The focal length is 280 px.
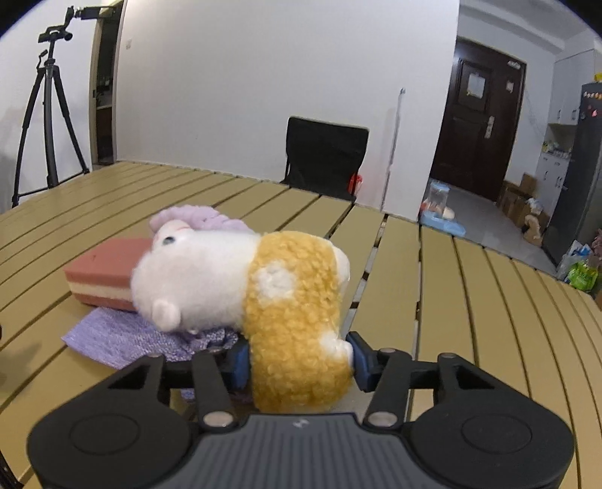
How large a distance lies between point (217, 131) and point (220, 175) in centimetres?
151.7

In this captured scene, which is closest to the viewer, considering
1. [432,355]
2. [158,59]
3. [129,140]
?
[432,355]

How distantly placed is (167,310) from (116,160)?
3027mm

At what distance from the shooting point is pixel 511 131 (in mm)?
2579

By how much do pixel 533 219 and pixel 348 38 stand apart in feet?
8.002

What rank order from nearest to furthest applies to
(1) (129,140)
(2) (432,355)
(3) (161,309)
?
(3) (161,309) < (2) (432,355) < (1) (129,140)

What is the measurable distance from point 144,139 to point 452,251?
2.566m

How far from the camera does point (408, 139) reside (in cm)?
136.3

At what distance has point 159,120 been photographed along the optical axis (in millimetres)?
1852

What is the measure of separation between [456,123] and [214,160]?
3063 millimetres

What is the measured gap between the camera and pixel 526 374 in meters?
0.182

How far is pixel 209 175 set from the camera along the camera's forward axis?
0.526 metres

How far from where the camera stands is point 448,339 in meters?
0.216

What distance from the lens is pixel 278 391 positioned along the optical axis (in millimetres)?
104

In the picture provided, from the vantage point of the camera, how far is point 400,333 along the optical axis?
0.713 ft

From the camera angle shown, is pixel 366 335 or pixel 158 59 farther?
pixel 158 59

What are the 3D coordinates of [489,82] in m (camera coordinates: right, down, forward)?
(2.437, -2.481, 2.383)

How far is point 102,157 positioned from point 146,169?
409.7 centimetres

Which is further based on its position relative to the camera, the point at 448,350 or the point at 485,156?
the point at 485,156

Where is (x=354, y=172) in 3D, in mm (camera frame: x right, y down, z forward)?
(220, -426, 1122)

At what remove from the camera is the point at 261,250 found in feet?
0.408

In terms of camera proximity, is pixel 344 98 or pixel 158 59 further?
pixel 158 59

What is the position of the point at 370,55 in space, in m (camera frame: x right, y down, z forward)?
(0.383, -1.214, 1.186)
